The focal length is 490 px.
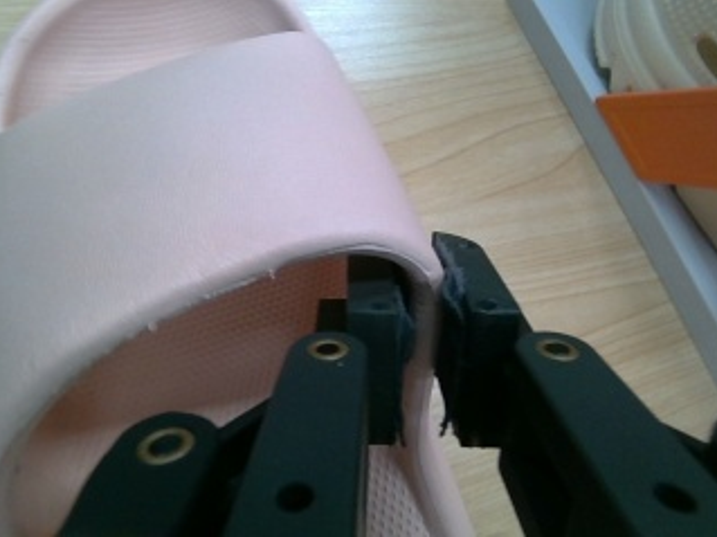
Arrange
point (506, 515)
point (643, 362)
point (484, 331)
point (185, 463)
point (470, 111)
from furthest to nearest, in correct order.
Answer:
point (470, 111) → point (643, 362) → point (506, 515) → point (484, 331) → point (185, 463)

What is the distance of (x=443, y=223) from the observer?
17.2cm

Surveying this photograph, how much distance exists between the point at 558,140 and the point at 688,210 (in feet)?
0.180

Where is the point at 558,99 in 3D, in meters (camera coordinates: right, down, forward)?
(0.085, -0.072, 0.206)

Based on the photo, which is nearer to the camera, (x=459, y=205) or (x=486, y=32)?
(x=459, y=205)

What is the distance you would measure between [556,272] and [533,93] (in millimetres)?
82

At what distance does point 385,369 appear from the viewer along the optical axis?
0.079 metres

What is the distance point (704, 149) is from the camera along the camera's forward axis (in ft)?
0.509

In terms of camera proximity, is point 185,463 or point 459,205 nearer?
point 185,463

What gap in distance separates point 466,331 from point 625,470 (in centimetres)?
3.2

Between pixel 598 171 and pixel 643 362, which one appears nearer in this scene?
pixel 643 362

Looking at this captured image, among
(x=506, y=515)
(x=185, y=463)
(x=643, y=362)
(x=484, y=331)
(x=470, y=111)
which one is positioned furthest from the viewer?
(x=470, y=111)

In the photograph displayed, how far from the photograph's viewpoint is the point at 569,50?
20.2 cm

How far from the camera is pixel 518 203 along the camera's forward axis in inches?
7.18

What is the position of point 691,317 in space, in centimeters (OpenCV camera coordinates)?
(11.8, 1.8, 17.1)

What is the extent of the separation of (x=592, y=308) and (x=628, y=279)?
0.021m

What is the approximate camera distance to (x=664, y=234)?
177 mm

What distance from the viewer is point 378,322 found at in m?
0.078

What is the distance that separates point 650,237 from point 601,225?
0.018 meters

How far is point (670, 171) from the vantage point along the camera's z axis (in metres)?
0.168

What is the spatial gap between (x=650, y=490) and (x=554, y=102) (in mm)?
191

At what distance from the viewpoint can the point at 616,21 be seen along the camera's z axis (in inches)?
7.42

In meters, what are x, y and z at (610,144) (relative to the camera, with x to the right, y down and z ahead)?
(0.098, -0.048, 0.189)
